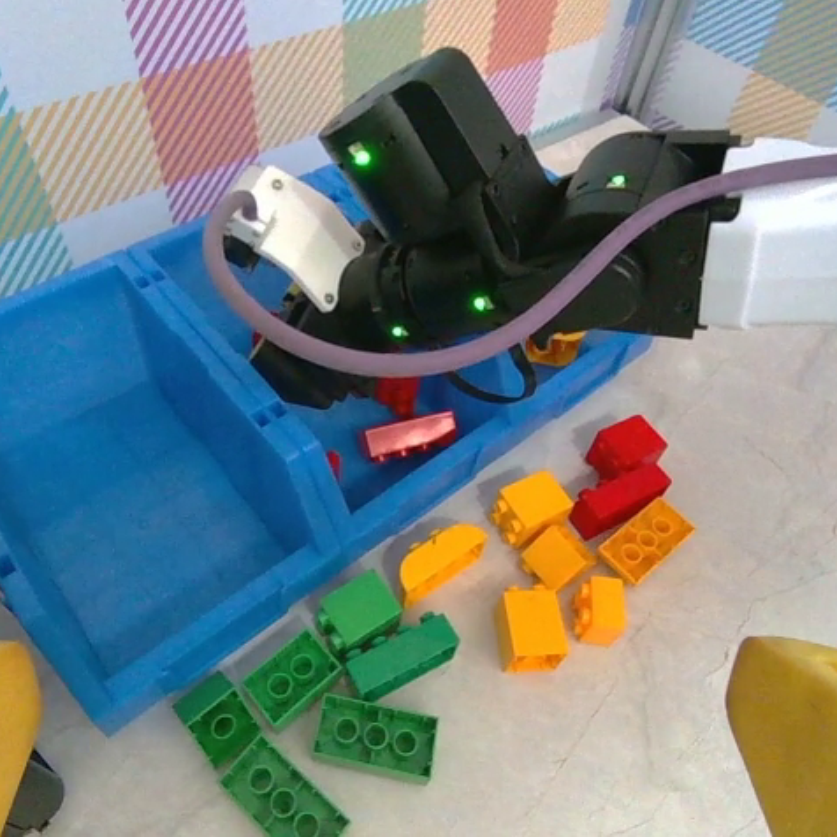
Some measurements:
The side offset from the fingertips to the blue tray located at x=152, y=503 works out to 150 millimeters left.
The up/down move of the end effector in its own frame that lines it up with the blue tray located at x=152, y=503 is 183 millimeters down.
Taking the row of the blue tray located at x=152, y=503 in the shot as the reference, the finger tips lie below it.
